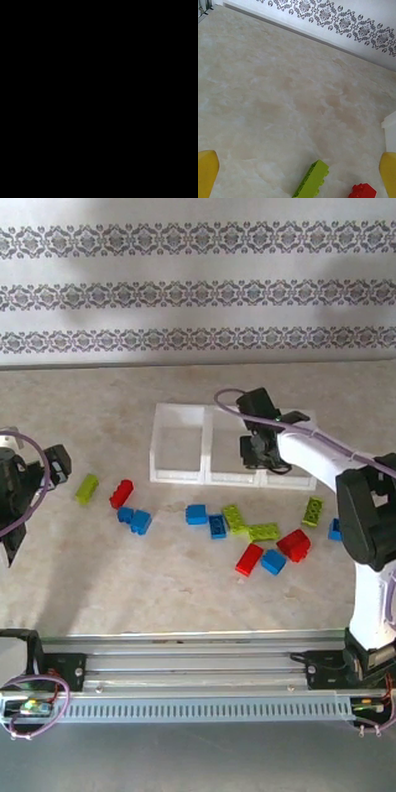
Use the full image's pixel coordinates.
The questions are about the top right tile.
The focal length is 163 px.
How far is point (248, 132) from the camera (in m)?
0.273
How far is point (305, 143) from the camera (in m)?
0.292
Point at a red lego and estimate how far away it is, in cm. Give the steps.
Position in the image: (362, 192)
Edge pixels: (352, 190), (376, 190)
Size in pixels = 376 - 352 = 24 px
Real size ≈ 3.7 cm
Distance = focal length * real size / size in pixels = 163 * 3.7 / 24 = 25.1 cm
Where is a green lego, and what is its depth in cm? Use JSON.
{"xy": [310, 181], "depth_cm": 22.7}
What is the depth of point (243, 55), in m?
0.366
